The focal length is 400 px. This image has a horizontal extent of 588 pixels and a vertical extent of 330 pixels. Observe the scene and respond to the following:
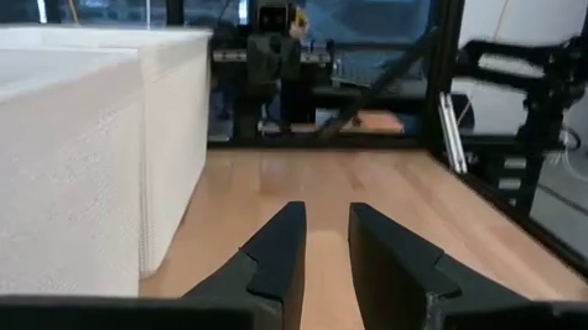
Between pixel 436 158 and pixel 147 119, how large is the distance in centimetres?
67.9

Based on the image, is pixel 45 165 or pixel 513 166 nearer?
pixel 45 165

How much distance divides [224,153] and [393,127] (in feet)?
1.328

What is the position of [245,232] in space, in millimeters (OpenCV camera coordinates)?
(-60, 83, 493)

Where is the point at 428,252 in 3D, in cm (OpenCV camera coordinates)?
(2.4, 1.6, 7.4)

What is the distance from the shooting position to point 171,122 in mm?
417

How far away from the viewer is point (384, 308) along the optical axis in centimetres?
7.5

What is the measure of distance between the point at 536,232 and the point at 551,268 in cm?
9.1

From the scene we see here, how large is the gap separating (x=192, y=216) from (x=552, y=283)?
1.399ft

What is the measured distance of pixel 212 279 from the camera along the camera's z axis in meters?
0.064

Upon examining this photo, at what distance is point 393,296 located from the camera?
0.229 feet

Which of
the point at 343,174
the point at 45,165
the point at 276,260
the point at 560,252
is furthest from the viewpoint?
the point at 343,174

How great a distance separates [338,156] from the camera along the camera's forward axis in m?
0.827

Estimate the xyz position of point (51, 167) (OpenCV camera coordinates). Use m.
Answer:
(-0.119, 0.001, 0.190)

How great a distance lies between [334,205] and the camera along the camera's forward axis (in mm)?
595

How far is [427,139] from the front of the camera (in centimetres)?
92.0

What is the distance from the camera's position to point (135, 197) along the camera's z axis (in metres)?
0.327

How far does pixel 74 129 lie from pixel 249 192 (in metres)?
0.411

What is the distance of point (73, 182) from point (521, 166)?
96.8cm

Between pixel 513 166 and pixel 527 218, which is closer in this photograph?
pixel 527 218

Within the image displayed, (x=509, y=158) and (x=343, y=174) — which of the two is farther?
(x=509, y=158)

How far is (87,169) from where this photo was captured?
0.757 feet

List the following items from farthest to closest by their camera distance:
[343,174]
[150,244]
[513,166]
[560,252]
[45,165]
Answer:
[513,166] → [343,174] → [560,252] → [150,244] → [45,165]
